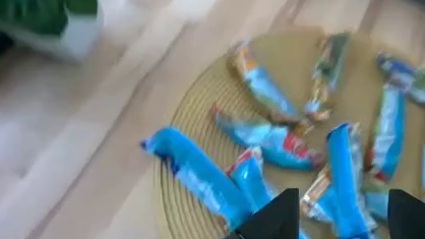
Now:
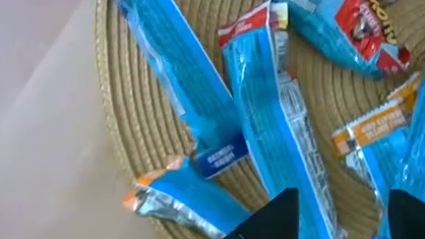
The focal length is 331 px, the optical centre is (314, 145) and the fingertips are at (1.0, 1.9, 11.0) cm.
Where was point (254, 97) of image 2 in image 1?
[254, 190]
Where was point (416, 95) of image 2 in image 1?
[331, 170]
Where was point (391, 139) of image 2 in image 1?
[328, 194]
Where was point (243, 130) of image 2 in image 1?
[252, 209]
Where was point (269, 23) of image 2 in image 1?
[253, 155]
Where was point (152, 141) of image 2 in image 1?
out of view
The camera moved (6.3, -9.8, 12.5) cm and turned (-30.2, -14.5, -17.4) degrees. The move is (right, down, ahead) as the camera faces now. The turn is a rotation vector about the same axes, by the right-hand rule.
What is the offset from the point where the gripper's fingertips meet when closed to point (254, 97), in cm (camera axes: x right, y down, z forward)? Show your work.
Same point in image 1: (254, 190)
Lens distortion: small
Corrected for the turn = (254, 190) rotated by (30.2, 14.5, 17.4) degrees = (355, 2)
Parallax in x = 355 - 254 = 101 px
Pixels from centre = 355 - 314 = 41 px
Depth = (focal length × move right - pixels from centre × move ahead) / parallax = (331 × 6.3 - 41 × 12.5) / 101 = (2085.3 - 512.5) / 101 = 1572.8 / 101 = 15.6 cm
Right of the camera = (x - centre x) × depth / focal length = (254 - 314) × 15.6 / 331 = -2.8 cm
Down from the camera = (y - centre y) × depth / focal length = (97 - 145) × 15.6 / 331 = -2.3 cm
Offset = (right, down, depth) - fingertips = (-2.8, -2.3, 15.6) - (1.0, 1.9, 11.0) = (-3.8, -4.2, 4.6) cm
Between the fingers? no
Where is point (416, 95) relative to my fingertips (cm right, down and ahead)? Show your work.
Same point in image 1: (331, 170)
Lens distortion: small
Corrected for the turn = (331, 170) rotated by (30.2, 14.5, 17.4) degrees = (445, 3)
Parallax in y = 3 - 95 = -92 px
Pixels from centre = 3 - 145 = -142 px
Depth = (focal length × move down - pixels from centre × move ahead) / parallax = (331 × (-9.8) - (-142) × 12.5) / (-92) = (-3243.8 - (-1775)) / (-92) = -1468.8 / (-92) = 16.0 cm
Right of the camera = (x - centre x) × depth / focal length = (416 - 314) × 16.0 / 331 = 4.9 cm
Down from the camera = (y - centre y) × depth / focal length = (95 - 145) × 16.0 / 331 = -2.4 cm
Offset = (right, down, depth) - fingertips = (4.9, -2.4, 16.0) - (1.0, 1.9, 11.0) = (3.9, -4.3, 5.0) cm
Between the fingers? no
